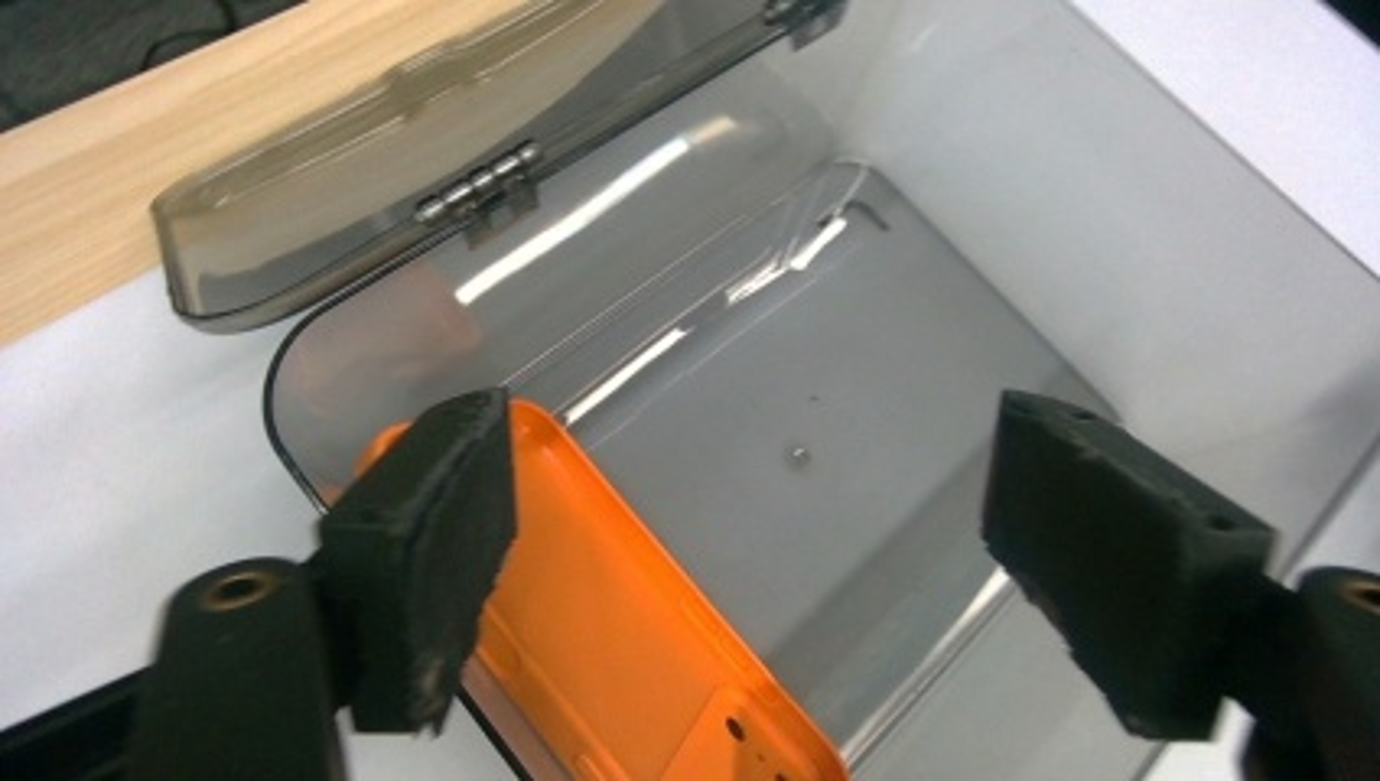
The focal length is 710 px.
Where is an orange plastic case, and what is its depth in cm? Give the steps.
Position in the image: (636, 678)
Endpoints: (528, 718), (692, 579)
Span in the image = √((692 − 528)² + (718 − 579)²) = 215 px
Actual span ≈ 6.3 cm
Distance from the camera = focal length × actual span ÷ span in the image = 710 × 6.3 ÷ 215 = 20.8 cm
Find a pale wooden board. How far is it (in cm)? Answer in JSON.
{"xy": [92, 157], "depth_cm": 25.8}
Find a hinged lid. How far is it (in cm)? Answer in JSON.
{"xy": [301, 219], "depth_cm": 25.1}
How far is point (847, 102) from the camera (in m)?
0.276
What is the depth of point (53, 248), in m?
0.235
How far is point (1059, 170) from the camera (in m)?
0.231
